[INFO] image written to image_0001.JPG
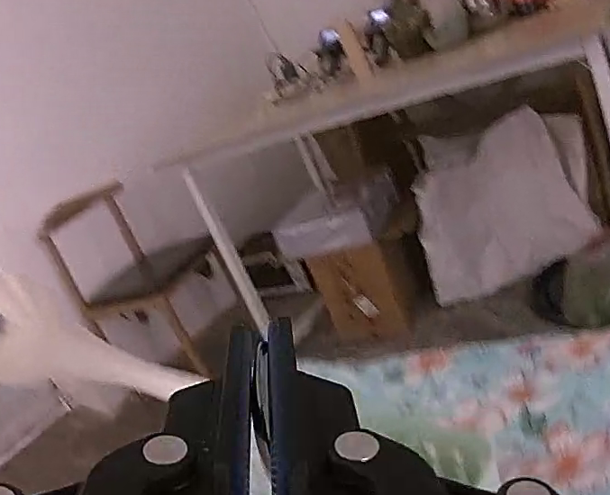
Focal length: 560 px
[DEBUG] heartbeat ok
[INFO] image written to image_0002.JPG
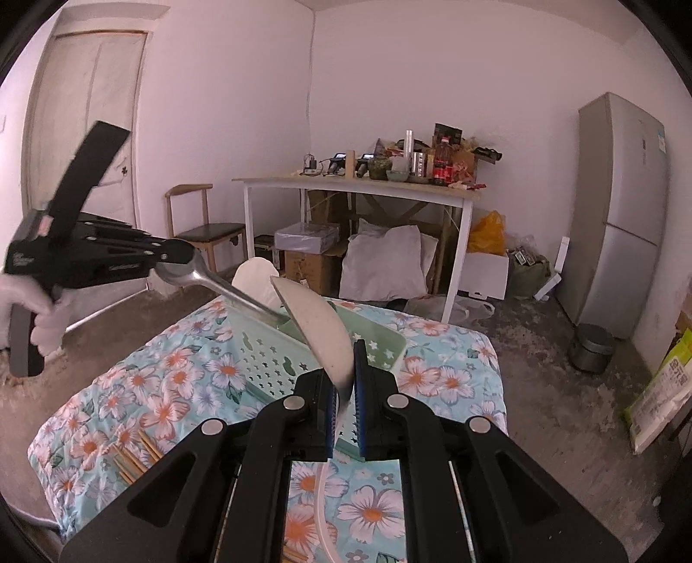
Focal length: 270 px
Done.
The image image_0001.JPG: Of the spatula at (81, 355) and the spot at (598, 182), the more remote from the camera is the spot at (598, 182).
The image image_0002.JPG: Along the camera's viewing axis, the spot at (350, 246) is 1.46 m out.
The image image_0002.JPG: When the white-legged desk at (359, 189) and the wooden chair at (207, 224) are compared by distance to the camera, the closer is the white-legged desk.
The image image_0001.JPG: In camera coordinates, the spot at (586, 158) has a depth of 1.45 m.
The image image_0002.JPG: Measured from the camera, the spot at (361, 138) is 2.14 m away.
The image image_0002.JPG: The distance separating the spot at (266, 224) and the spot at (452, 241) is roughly 1.55 m.
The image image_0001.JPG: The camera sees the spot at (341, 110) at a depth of 1.15 m.
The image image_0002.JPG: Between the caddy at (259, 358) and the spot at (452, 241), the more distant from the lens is the spot at (452, 241).
